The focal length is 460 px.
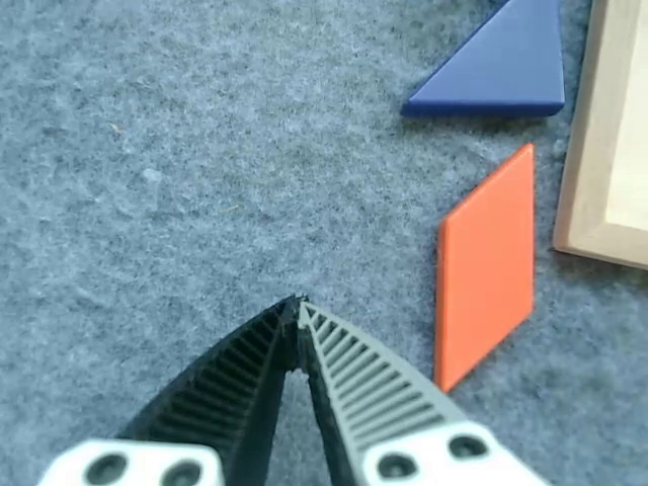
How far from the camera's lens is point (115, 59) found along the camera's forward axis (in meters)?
0.14

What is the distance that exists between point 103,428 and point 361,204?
9.8 centimetres

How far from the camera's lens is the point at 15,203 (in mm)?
136

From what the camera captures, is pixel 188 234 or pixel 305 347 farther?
pixel 188 234

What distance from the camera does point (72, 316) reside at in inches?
5.24

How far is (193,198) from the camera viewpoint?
0.14 m

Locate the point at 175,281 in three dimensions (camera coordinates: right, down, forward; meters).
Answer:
(-0.043, 0.011, 0.134)

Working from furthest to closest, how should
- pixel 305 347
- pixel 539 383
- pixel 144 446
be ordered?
pixel 539 383 > pixel 305 347 > pixel 144 446

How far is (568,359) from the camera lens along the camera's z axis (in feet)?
0.44

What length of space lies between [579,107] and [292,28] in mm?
90

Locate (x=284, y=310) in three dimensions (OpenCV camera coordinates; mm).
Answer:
(-11, 18, 122)

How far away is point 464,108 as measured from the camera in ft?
0.43

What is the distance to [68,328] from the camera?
0.13 metres

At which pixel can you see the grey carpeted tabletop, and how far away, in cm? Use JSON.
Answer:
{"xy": [151, 152], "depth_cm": 13.8}

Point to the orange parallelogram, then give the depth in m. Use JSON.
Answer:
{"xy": [486, 267], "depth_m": 0.127}

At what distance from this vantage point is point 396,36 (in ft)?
0.46

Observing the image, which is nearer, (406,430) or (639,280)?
(406,430)

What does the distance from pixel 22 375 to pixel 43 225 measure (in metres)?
0.04

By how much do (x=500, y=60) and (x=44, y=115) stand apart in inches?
5.35

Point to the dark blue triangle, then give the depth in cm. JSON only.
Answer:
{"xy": [506, 67], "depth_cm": 13.1}
